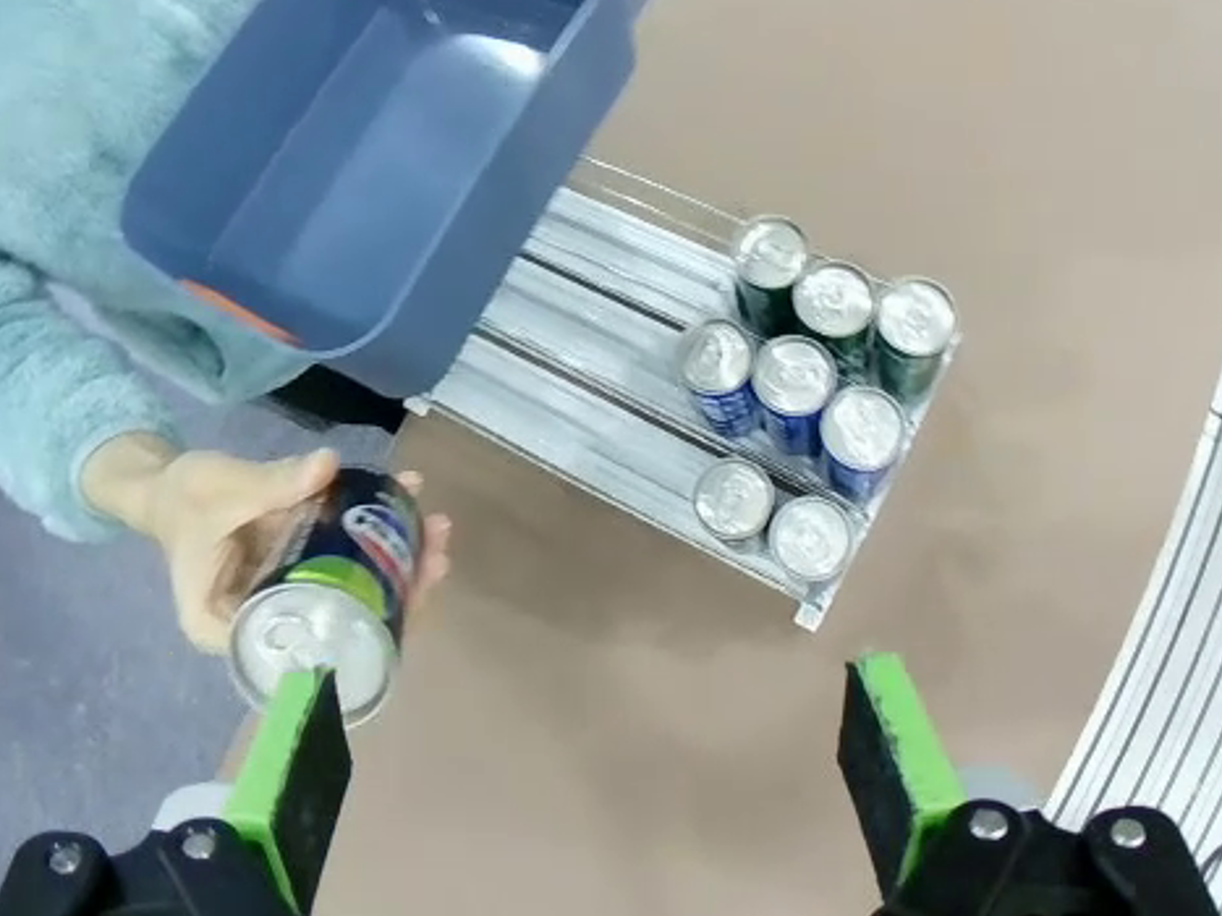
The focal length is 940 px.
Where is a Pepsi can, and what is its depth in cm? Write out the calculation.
Location: (791, 367)
Endpoints: (755, 385), (826, 403)
Size in pixels = sqrt((826 - 755)^2 + (403 - 385)^2) = 73 px
Real size ≈ 4.5 cm
Distance = focal length * real size / size in pixels = 940 * 4.5 / 73 = 57.9 cm
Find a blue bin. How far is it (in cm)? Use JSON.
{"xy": [372, 145], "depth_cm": 58.1}
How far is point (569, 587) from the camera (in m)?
0.718
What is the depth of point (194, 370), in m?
0.700
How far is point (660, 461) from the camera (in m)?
0.722
